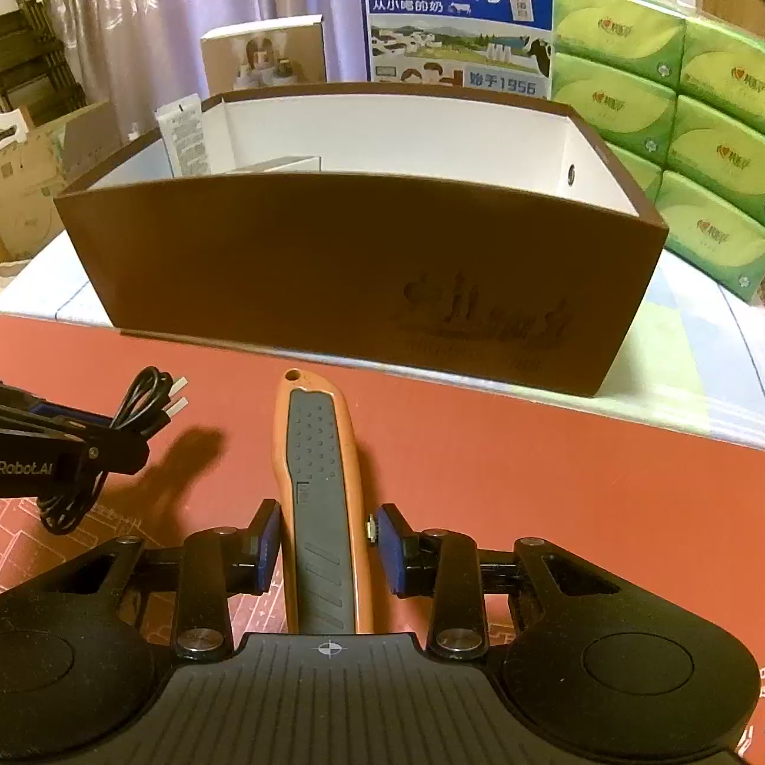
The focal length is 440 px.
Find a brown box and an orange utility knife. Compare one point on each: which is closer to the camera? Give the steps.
Brown box: at (462, 277), depth ≈ 19.4 cm
Orange utility knife: at (325, 545), depth ≈ 13.0 cm
Compare the depths: 13.0 < 19.4
Closer: orange utility knife
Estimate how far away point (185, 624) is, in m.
0.06
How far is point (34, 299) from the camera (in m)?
0.35
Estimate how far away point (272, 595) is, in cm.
18.1
